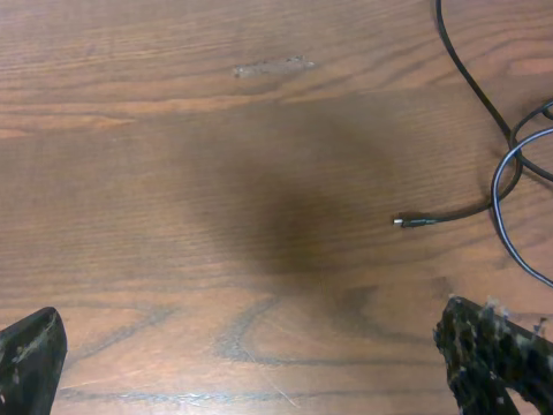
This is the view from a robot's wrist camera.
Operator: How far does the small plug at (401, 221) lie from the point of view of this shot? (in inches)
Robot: 12.7 in
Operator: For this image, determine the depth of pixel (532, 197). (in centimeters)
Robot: 33.6 cm
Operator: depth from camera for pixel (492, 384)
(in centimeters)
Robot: 8.5 cm
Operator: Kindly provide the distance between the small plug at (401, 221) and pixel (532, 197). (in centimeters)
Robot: 11.6 cm
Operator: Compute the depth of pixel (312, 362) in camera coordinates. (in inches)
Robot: 11.1 in
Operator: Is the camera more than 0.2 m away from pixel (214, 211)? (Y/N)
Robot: Y
